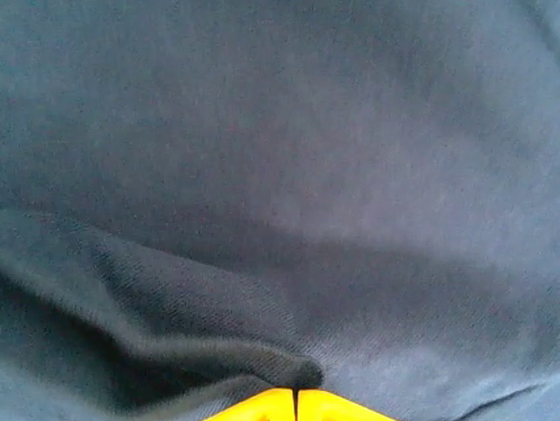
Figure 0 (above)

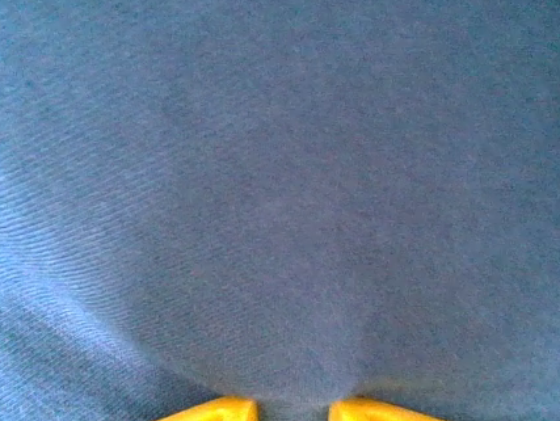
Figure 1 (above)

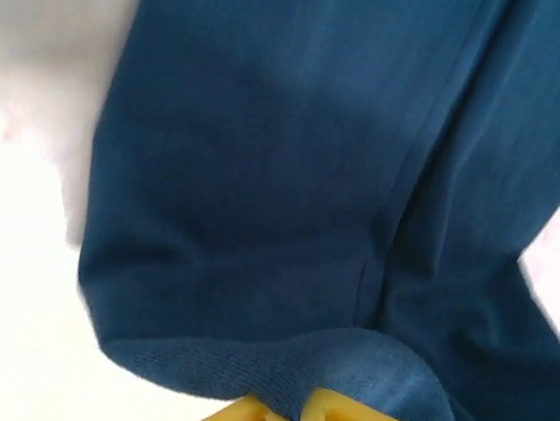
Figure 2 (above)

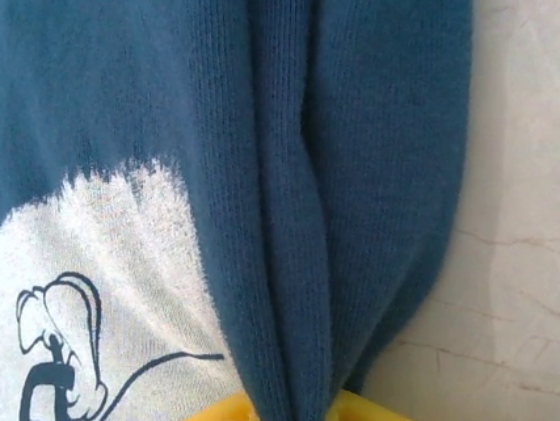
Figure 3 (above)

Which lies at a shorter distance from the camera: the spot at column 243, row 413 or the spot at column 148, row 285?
spot at column 243, row 413
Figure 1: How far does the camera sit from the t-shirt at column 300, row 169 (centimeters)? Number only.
7.4
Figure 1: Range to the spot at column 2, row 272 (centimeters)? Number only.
8.8
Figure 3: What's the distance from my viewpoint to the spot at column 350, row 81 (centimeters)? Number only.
7.8
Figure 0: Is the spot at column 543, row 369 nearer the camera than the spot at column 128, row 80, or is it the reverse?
spot at column 128, row 80
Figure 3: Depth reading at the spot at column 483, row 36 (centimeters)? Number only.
8.3
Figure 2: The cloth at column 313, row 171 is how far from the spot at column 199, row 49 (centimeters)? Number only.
5.5
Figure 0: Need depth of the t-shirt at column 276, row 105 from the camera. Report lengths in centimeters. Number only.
10.3
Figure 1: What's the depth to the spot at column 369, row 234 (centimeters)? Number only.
7.6
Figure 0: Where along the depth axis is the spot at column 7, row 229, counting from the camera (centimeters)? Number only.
10.0
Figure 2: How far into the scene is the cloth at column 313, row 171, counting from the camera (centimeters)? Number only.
16.6
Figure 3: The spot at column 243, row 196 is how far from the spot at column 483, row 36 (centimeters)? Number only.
4.8
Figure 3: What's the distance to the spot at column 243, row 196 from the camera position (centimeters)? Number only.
7.1
